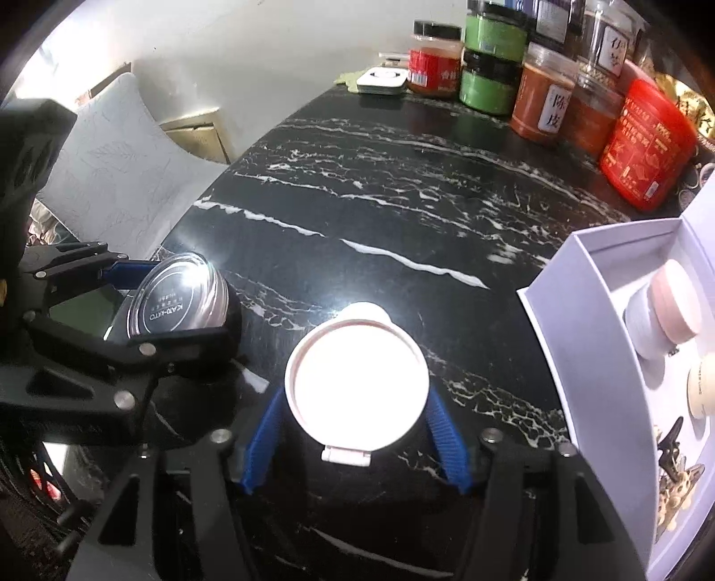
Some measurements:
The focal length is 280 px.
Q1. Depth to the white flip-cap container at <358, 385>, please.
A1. 0.111 m

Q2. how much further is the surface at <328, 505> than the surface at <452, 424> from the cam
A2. 0.022 m

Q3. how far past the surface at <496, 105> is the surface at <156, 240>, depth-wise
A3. 0.330 m

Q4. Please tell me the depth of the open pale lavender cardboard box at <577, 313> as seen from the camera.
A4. 0.099 m

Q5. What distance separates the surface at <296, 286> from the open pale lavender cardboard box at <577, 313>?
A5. 0.152 m

